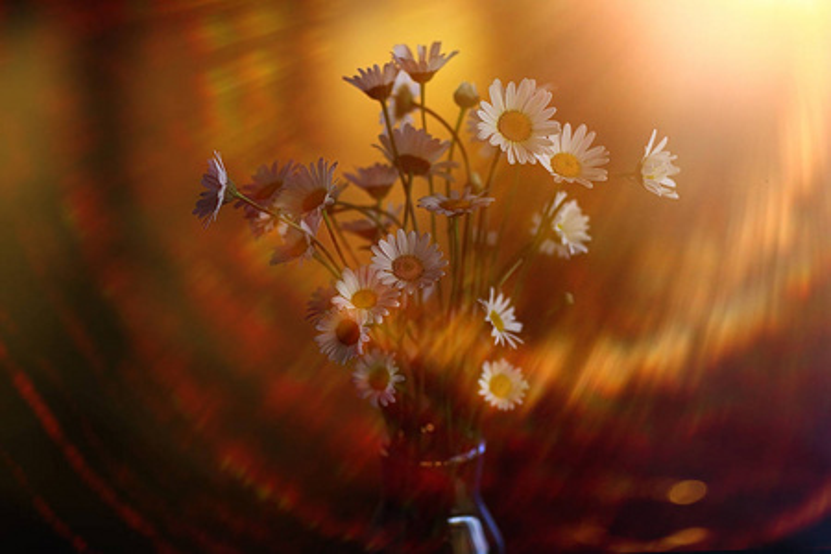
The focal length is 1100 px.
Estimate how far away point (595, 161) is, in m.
0.51
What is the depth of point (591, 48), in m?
0.68
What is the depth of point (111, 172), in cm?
69.0
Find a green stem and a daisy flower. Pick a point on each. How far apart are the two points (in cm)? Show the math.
Green stem: pixel (292, 226), depth ≈ 51.1 cm
Daisy flower: pixel (519, 120), depth ≈ 50.5 cm
Gap across the image ≈ 11.5 cm
Depth gap = 51.1 − 50.5 = 0.6 cm
Straight-line distance = √(gap across the image² + depth gap²) = √(11.5² + 0.6²) = 11.5 cm
